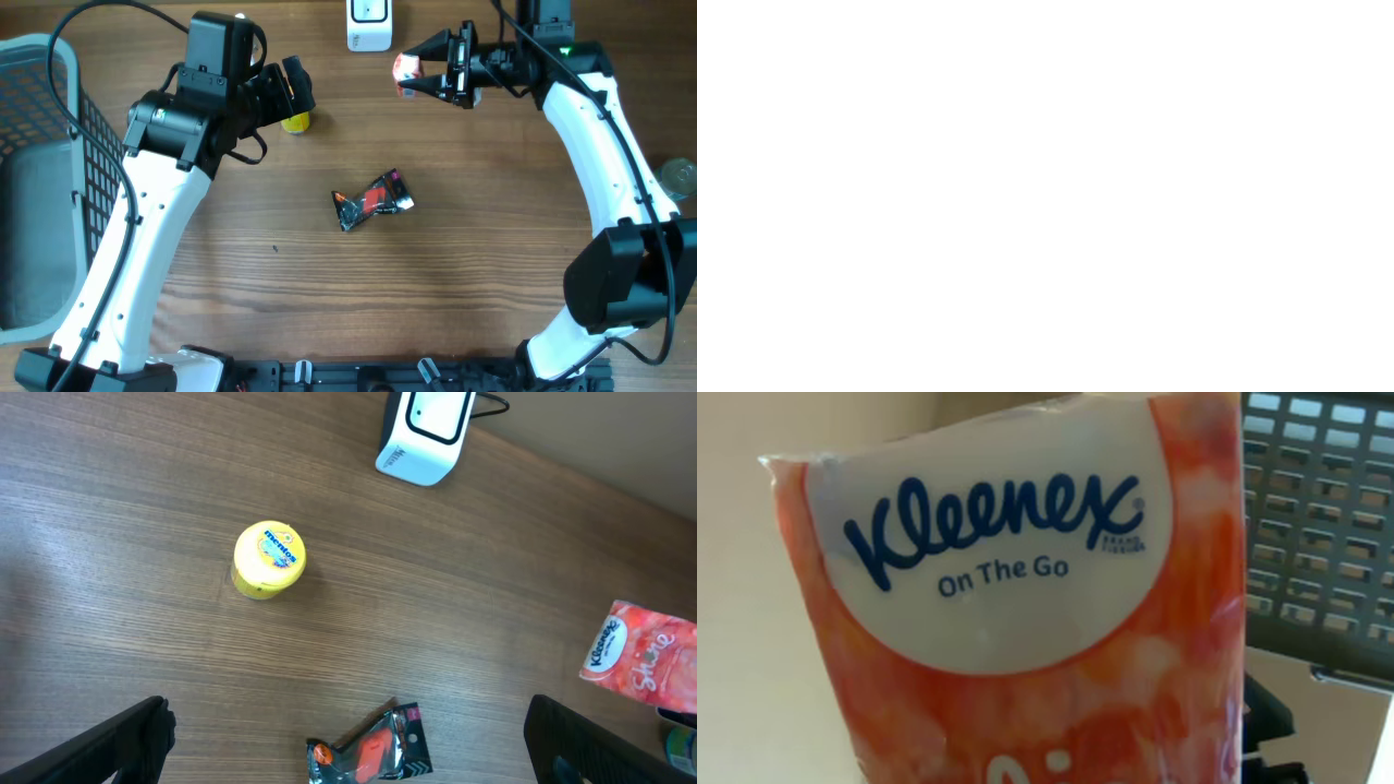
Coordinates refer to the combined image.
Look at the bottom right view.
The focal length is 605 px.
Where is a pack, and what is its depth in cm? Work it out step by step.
Location: (1032, 615)
Endpoints: (831, 681), (1242, 650)
Size in pixels = sqrt((1242 - 831)^2 + (681 - 650)^2) = 412 px
Actual size: about 4.8 cm
Depth = focal length * actual size / size in pixels = 605 * 4.8 / 412 = 7.0 cm
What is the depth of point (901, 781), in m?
0.069
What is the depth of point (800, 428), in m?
0.623
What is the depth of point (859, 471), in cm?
6.3
